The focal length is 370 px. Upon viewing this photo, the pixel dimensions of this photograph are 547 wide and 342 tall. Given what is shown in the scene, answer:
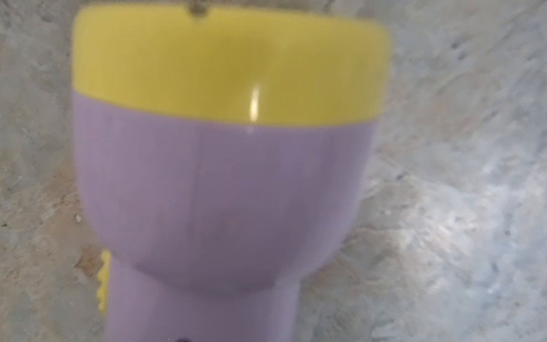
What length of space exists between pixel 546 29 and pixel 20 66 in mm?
109

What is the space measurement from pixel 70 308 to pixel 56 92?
0.058 metres

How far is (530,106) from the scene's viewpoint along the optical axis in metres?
0.083

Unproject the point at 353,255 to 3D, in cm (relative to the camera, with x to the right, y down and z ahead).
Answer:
(1.6, 1.7, 9.1)

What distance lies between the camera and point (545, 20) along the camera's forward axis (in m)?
0.079

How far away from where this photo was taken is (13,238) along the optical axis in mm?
93

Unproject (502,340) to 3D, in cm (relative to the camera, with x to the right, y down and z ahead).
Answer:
(4.6, 3.3, 9.5)

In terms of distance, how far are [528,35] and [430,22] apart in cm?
1.6

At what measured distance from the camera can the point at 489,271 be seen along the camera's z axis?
3.60 inches

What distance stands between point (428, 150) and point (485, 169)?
1.0 centimetres

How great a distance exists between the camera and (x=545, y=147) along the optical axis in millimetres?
85

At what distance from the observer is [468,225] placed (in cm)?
8.9

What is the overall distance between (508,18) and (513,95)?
1.3 cm

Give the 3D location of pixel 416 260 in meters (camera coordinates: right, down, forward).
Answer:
(0.028, 0.018, 0.091)

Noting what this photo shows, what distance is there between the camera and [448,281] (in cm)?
9.2

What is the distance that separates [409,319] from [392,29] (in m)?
0.058

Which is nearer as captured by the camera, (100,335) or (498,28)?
(498,28)

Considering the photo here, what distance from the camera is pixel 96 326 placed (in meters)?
0.099

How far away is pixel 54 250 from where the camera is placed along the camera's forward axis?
9.4 centimetres
